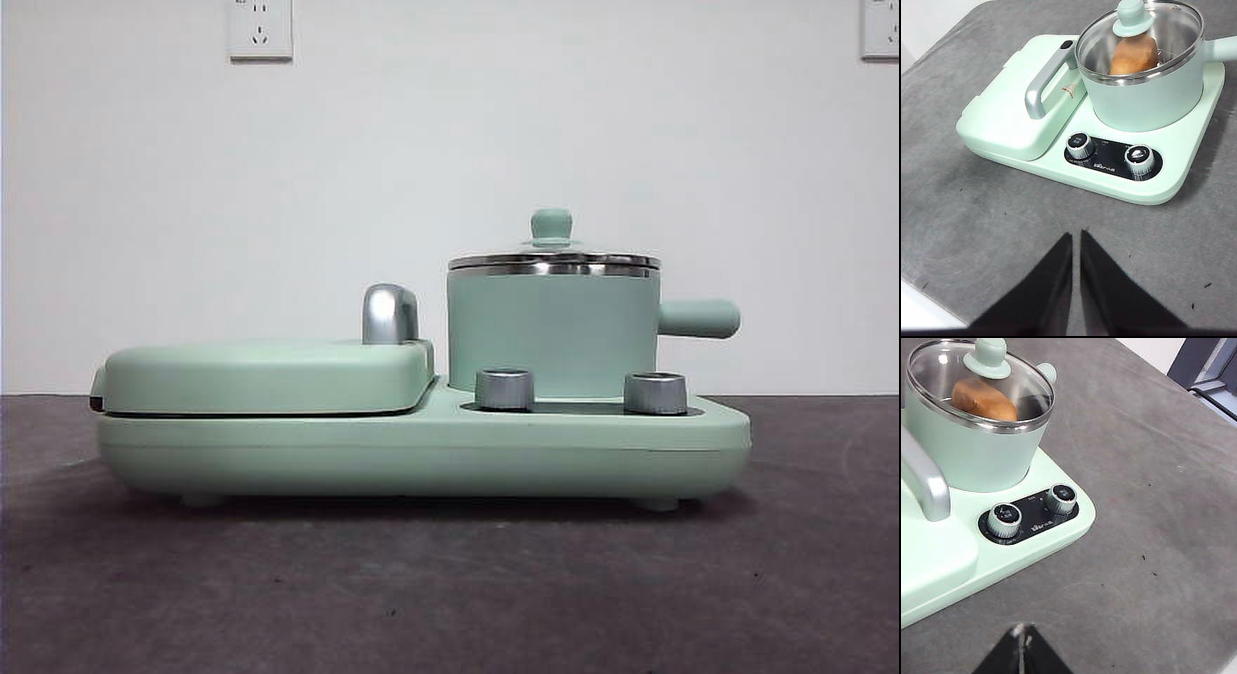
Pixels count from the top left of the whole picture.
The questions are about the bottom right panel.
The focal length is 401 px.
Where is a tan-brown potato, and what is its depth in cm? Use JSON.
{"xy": [984, 401], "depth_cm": 41.7}
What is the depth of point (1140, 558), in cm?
53.0
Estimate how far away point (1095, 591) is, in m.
0.47
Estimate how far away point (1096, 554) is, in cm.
51.3
